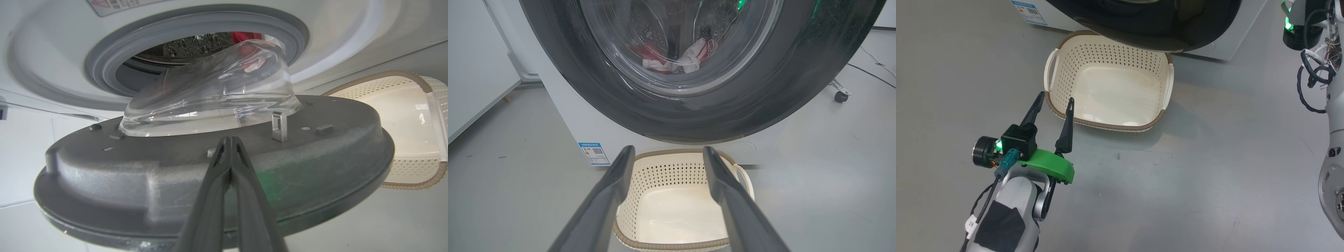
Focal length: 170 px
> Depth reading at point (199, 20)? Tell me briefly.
Somewhere near 6 inches.
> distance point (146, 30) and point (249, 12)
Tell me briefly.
approx 4 inches
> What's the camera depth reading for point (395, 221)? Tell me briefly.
15 inches.
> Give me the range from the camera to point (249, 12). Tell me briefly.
That's 6 inches.
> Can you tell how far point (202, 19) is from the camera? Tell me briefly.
Maybe 6 inches.
